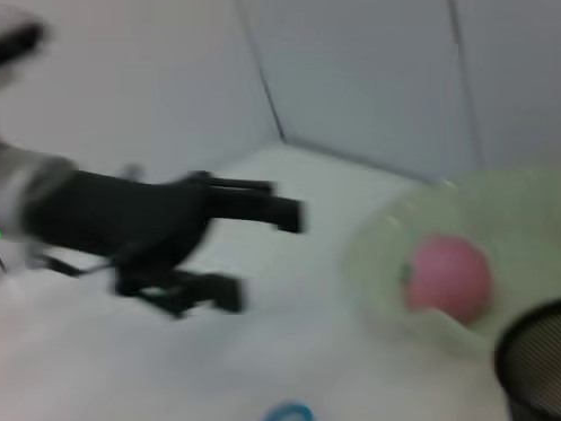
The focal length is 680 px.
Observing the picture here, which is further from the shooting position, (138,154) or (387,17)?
(138,154)

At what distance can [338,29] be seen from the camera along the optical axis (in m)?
0.728

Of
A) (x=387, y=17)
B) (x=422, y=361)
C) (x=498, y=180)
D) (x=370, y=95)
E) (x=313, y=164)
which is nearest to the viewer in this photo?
(x=422, y=361)

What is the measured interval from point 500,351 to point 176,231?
200mm

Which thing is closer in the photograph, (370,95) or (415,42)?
(415,42)

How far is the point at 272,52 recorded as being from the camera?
0.884 m

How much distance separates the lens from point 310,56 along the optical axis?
0.804 meters

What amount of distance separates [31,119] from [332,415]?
53.7 cm

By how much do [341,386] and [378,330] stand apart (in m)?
0.062

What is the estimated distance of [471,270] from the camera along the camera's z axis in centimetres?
47.5

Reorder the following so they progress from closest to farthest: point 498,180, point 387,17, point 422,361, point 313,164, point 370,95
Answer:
point 422,361 → point 498,180 → point 387,17 → point 370,95 → point 313,164

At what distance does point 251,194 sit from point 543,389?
0.204 meters

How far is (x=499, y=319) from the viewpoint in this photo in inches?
18.97

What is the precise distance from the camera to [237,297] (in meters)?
0.422

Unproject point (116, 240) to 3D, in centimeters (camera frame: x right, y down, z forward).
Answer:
(-9.8, 1.8, 41.4)

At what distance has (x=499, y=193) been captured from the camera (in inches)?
22.27

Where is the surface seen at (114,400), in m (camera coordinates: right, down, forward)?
(-0.131, 0.150, 0.544)

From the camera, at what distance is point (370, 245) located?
1.771 ft

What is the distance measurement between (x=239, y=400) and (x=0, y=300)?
0.403m

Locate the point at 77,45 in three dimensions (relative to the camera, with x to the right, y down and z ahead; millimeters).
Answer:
(-234, -190, 810)

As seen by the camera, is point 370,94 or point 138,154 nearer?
point 370,94

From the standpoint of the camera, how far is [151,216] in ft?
1.371

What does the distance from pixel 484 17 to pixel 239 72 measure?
0.441 m
